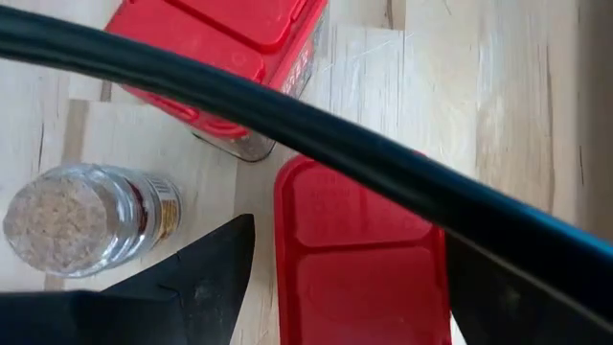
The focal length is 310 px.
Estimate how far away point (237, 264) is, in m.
0.087
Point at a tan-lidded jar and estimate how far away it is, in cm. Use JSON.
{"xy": [92, 214], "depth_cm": 10.0}
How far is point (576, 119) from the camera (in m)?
0.182
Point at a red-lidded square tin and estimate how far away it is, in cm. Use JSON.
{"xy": [254, 37], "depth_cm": 8.4}
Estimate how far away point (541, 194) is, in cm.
17.6
